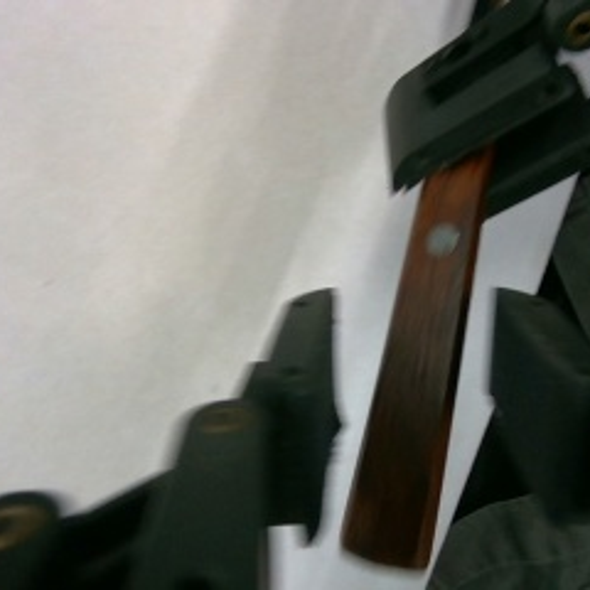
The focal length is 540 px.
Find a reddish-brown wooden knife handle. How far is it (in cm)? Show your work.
Pixel: (394, 492)
Edge pixels: (386, 348), (459, 359)
Span in the image = √((459 - 386)² + (359 - 348)²) = 74 px
Actual span ≈ 1.6 cm
Depth = focal length × actual span / span in the image = 540 × 1.6 / 74 = 11.7 cm
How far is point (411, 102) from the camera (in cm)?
11.3
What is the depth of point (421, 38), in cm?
17.7
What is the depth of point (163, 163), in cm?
16.0
